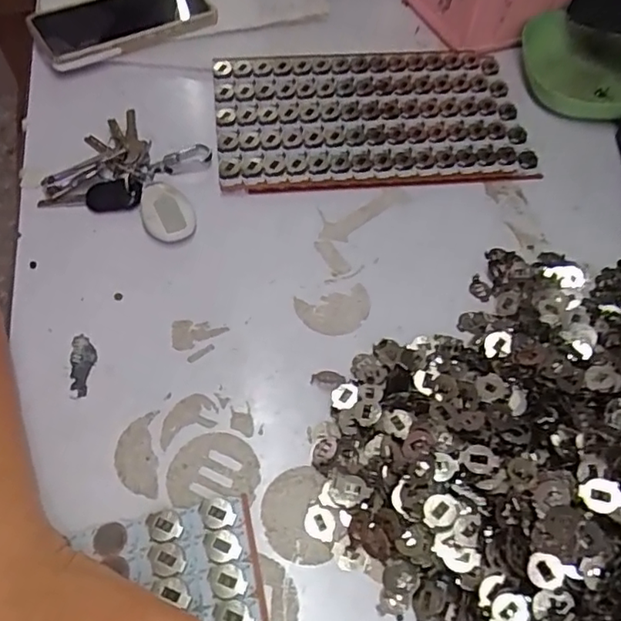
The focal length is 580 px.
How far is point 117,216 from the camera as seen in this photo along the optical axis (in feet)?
1.48

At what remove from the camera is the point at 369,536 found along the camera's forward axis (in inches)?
12.89

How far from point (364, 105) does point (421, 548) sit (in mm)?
371

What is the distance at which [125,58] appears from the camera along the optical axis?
1.798ft

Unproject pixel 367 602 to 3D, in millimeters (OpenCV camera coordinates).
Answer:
(31, 159, 315)

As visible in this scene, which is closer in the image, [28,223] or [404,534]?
[404,534]

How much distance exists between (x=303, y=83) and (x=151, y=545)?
40.3 centimetres

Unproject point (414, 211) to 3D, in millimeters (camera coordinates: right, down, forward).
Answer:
(84, -81, 472)

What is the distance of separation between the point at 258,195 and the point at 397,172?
0.382 ft

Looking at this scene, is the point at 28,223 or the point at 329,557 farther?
the point at 28,223

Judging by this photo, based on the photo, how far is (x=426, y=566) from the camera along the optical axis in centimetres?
31.4

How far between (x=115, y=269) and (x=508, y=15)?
418mm

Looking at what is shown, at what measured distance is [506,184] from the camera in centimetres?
48.3

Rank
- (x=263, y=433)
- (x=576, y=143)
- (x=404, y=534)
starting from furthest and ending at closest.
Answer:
1. (x=576, y=143)
2. (x=263, y=433)
3. (x=404, y=534)

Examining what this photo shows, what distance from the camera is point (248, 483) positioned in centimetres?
34.6

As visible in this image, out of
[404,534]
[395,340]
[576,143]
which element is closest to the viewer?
[404,534]

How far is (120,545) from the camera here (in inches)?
12.70

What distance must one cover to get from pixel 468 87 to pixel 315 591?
431mm

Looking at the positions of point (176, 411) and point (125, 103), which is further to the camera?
point (125, 103)

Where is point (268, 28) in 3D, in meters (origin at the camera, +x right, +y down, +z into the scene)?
(-0.042, -0.281, 0.579)

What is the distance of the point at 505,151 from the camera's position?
490 millimetres

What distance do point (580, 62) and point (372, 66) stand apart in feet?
0.65

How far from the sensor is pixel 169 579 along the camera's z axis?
0.31 meters
